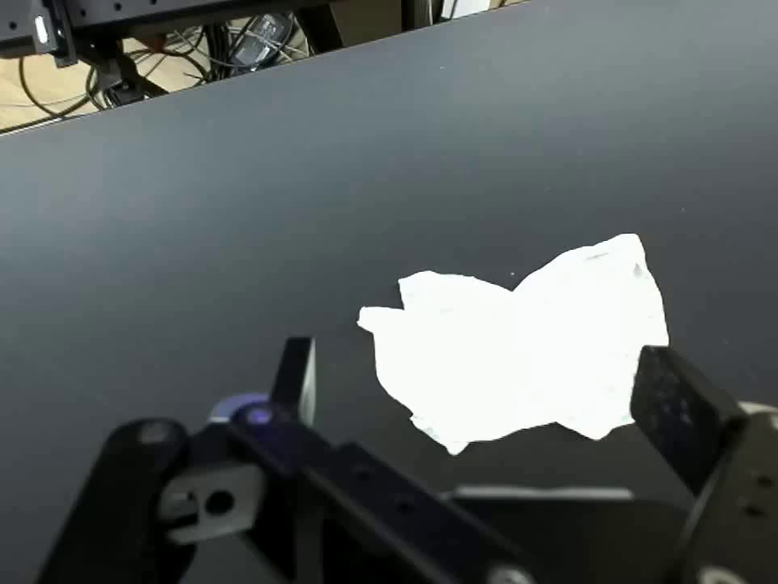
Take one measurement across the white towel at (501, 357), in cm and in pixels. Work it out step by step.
Actual size ≈ 24.2 cm
Opposite edges: (380, 380), (666, 326)
Size in the image = √((666 - 380)² + (380 - 326)²) = 291 px
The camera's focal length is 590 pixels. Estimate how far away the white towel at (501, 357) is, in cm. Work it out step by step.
Depth = focal length · actual size / size in the image = 590 · 24.2 / 291 = 49.1 cm
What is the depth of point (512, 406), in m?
0.51
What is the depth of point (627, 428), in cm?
50.3
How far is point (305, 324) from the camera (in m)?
0.51
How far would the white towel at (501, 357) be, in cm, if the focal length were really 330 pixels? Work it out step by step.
Depth = focal length · actual size / size in the image = 330 · 24.2 / 291 = 27.4 cm
